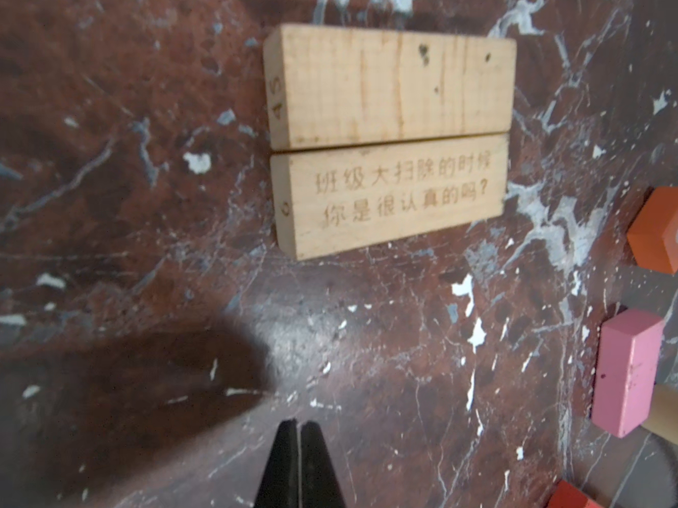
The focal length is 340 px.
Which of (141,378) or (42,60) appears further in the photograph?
(141,378)

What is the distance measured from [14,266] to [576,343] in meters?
0.23

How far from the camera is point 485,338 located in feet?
0.51

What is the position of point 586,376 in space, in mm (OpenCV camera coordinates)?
(136, 63, 207)

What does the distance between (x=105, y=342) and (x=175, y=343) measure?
0.055ft

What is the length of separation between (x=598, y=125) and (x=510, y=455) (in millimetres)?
153

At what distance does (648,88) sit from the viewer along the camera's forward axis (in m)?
0.17

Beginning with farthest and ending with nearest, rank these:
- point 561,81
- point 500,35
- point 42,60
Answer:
point 561,81 > point 500,35 > point 42,60

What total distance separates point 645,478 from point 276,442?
13.32 inches

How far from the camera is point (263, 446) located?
11.1cm

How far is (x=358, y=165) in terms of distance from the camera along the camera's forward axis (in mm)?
89

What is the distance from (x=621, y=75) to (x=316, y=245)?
16.4 centimetres

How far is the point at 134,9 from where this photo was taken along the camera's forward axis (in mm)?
70

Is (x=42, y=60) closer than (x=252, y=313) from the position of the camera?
Yes

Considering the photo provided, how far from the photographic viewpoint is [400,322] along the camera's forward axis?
0.423 feet

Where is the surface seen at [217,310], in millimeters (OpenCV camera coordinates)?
(-34, 15, 94)

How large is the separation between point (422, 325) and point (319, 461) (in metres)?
0.07

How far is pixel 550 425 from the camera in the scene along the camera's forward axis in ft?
0.65

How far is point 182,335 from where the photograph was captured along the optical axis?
90 millimetres

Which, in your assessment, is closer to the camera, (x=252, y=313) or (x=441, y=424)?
(x=252, y=313)

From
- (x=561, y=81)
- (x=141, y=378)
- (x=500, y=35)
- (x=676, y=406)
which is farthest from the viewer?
(x=676, y=406)

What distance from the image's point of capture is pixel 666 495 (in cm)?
32.1

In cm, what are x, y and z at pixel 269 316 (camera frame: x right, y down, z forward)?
(-2.1, 1.7, 10.2)
